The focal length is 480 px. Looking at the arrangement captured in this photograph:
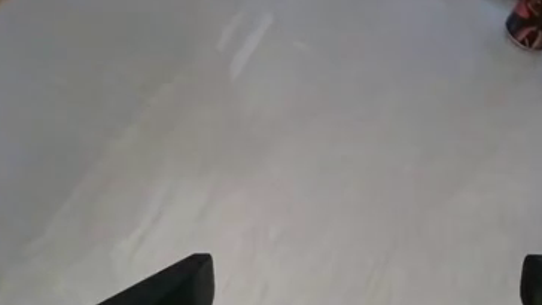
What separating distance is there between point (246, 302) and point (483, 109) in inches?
13.37

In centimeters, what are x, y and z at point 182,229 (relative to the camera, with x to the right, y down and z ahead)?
(-7.0, 6.2, 39.0)

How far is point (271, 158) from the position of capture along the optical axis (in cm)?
44.0

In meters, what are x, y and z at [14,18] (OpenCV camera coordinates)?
(-0.236, -0.123, 0.481)

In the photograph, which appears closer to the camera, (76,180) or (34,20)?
(76,180)

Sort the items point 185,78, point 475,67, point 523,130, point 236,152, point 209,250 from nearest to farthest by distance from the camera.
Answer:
1. point 209,250
2. point 236,152
3. point 185,78
4. point 523,130
5. point 475,67

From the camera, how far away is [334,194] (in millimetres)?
430

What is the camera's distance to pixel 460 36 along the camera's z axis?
1.901 ft

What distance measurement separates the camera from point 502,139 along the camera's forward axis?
500mm

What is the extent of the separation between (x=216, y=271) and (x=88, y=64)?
0.753ft

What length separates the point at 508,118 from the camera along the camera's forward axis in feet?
1.703

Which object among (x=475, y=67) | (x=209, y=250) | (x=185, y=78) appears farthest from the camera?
(x=475, y=67)

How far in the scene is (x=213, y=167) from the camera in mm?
426

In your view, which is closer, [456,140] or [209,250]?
[209,250]

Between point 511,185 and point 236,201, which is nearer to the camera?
point 236,201

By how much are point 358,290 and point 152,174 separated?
0.196 m

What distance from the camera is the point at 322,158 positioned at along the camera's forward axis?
44.9cm

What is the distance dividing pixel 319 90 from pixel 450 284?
0.749ft

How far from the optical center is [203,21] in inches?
20.45

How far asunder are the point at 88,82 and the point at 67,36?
0.059 m

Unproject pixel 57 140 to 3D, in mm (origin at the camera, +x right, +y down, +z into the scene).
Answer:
(-174, -9, 418)

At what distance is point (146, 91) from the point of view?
0.459 metres

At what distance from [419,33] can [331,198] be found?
0.860 ft
